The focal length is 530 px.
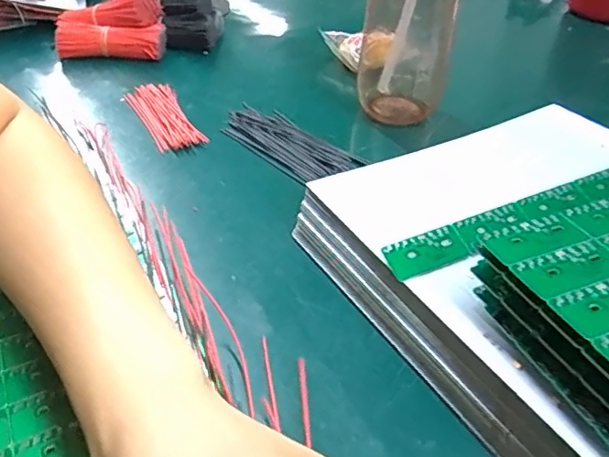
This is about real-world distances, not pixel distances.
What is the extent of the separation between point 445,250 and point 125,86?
36.4 cm

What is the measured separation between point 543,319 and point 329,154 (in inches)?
9.02

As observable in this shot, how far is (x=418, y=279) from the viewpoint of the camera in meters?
0.29

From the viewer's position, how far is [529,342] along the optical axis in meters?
0.25

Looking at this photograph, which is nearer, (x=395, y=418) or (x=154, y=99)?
(x=395, y=418)

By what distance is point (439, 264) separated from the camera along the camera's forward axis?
0.971 feet

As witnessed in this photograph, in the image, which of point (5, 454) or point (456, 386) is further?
point (456, 386)

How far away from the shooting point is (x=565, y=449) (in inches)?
9.13

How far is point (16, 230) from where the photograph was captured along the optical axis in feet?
0.79

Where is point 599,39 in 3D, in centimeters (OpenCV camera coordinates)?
(37.2, -24.5, 70.7)

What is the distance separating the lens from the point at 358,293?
1.039ft

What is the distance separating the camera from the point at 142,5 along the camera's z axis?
54.8 centimetres

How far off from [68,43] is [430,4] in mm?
384

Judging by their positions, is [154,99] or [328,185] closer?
[328,185]

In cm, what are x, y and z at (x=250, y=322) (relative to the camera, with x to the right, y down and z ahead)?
(-3.2, 5.1, 30.4)

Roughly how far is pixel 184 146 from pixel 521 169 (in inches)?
10.10

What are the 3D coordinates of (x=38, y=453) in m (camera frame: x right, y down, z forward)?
(-0.118, 0.098, 0.235)

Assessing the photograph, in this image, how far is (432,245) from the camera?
301mm

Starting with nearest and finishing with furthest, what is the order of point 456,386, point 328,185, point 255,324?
point 456,386, point 255,324, point 328,185

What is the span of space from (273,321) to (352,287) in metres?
0.05

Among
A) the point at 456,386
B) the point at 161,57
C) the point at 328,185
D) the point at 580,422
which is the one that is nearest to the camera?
the point at 580,422

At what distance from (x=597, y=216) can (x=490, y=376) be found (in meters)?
0.09

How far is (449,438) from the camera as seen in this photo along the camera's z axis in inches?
10.56
